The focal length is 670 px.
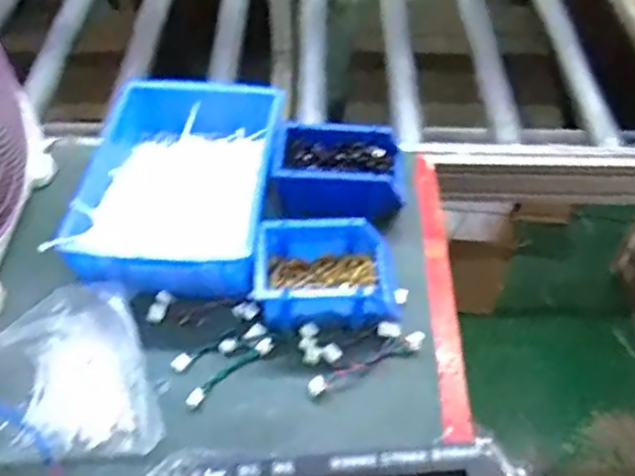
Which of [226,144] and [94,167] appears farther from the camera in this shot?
[226,144]

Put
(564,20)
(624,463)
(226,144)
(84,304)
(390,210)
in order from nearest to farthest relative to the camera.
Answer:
(84,304)
(390,210)
(226,144)
(564,20)
(624,463)

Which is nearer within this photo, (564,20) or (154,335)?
(154,335)

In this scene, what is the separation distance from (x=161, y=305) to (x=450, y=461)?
0.34 meters

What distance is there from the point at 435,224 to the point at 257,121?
0.892 feet

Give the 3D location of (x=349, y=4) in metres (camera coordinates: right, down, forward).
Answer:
(0.096, -0.712, 2.046)

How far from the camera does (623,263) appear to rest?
1673mm

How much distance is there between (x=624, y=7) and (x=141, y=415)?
1.14m

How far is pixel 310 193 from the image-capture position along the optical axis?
2.635ft

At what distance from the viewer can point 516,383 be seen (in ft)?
5.08

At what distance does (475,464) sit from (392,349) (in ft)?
0.51

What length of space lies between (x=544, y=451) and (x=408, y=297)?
0.91 meters

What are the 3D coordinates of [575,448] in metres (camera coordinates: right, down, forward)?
(0.561, 0.456, 1.459)

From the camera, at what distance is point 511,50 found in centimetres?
204.6

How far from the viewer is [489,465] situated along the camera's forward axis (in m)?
0.58

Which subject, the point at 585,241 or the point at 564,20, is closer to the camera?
the point at 564,20

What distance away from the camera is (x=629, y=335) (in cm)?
167.0

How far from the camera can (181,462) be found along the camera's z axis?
0.59m

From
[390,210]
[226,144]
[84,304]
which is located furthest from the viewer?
[226,144]

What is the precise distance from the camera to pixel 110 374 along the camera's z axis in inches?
26.95

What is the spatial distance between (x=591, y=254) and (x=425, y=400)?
1156 millimetres

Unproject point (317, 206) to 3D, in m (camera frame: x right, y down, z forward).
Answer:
(0.001, -0.038, 0.810)

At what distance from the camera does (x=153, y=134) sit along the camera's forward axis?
92.6 centimetres
